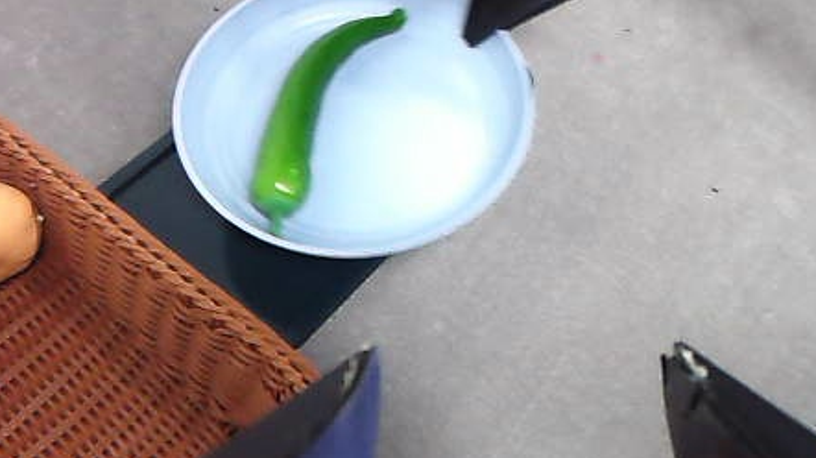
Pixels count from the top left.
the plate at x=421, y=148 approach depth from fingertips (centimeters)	41.7
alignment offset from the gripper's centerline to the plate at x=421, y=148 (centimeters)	6.8 to the left, then 8.5 down
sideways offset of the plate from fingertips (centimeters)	6.8 to the left
